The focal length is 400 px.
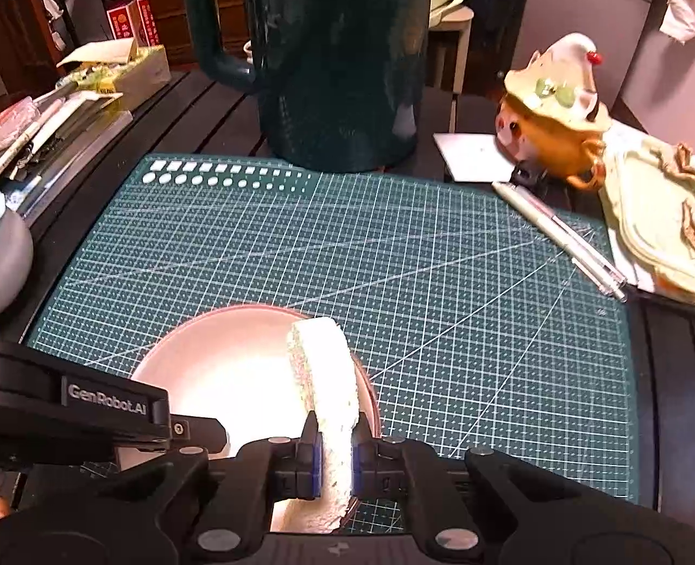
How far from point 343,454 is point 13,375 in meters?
0.099

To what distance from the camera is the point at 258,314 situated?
184mm

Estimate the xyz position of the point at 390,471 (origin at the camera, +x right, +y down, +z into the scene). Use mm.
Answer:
(10, 44, 87)

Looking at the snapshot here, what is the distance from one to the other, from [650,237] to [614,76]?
1.559 metres

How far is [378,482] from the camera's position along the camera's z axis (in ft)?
0.288

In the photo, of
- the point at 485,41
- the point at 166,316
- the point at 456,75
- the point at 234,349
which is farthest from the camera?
the point at 485,41

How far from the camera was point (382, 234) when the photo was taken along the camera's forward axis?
29.4 cm

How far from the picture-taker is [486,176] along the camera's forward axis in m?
0.337

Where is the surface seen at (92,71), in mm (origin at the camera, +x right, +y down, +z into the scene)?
(-314, -276, 382)

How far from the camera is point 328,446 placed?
110 millimetres

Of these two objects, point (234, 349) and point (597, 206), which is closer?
point (234, 349)

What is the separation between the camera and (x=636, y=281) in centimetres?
27.4

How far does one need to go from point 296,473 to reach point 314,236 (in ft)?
0.723

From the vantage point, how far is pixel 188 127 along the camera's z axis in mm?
393

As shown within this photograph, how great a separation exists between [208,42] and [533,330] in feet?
1.125

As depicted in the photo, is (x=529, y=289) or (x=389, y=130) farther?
(x=389, y=130)

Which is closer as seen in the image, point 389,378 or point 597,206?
point 389,378

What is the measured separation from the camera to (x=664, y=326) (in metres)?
0.251

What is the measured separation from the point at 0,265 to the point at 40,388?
235 mm

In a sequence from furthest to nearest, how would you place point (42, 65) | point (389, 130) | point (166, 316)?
point (42, 65), point (389, 130), point (166, 316)

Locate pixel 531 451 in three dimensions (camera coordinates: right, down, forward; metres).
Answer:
(0.107, 0.094, 0.200)

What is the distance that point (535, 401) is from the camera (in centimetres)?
21.8

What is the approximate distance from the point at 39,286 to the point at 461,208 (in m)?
0.360
